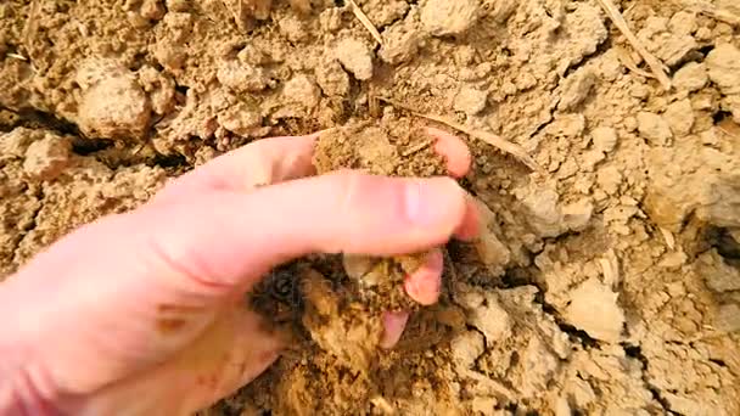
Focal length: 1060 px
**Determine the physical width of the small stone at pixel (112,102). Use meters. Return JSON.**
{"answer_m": 0.027}

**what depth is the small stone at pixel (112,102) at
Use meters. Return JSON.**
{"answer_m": 0.328}

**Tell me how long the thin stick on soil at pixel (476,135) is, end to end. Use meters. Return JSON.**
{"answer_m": 0.057}

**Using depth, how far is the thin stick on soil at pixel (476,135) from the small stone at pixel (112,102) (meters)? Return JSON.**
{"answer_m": 0.114}

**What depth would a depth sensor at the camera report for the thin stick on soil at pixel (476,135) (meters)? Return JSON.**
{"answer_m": 0.338}

